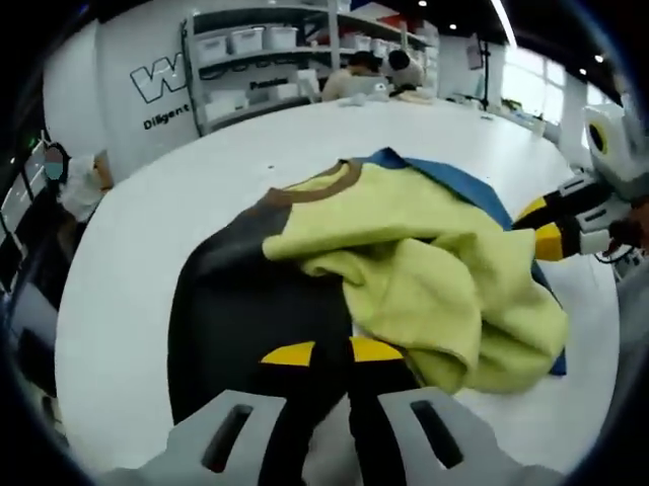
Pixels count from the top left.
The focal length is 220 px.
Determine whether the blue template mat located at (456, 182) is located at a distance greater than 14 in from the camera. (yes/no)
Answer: No.
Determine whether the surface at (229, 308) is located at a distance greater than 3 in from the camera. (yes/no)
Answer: Yes.
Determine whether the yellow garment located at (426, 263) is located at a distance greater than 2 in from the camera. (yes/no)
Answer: Yes.
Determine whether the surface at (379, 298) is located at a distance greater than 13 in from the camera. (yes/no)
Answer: No.
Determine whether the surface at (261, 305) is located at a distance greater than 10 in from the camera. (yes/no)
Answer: No.
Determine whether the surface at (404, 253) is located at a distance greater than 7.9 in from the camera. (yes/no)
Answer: No.
